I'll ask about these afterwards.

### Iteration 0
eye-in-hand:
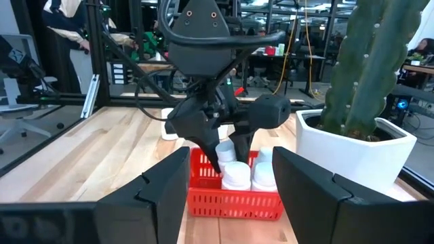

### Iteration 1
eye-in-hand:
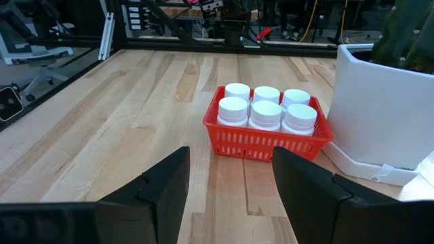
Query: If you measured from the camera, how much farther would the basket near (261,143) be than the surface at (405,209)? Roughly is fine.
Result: 23 cm
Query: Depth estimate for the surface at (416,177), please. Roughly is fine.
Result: 28 cm
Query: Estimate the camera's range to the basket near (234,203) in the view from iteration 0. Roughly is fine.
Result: 29 cm
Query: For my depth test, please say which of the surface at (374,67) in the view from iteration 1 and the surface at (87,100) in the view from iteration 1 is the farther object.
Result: The surface at (87,100) in the view from iteration 1
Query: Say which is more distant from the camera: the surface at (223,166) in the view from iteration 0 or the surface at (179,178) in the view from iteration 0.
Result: The surface at (223,166) in the view from iteration 0
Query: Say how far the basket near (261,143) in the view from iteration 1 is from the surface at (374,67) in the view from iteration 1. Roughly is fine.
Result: 14 cm
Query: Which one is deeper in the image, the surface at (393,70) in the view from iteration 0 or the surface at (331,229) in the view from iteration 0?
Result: The surface at (393,70) in the view from iteration 0
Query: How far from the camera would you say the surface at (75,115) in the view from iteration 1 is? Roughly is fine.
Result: 37 cm
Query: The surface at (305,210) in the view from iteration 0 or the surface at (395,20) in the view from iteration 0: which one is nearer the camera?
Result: The surface at (305,210) in the view from iteration 0
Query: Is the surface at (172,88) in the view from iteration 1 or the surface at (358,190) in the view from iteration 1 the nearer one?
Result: The surface at (358,190) in the view from iteration 1
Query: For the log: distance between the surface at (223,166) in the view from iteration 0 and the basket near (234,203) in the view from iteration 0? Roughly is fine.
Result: 5 cm
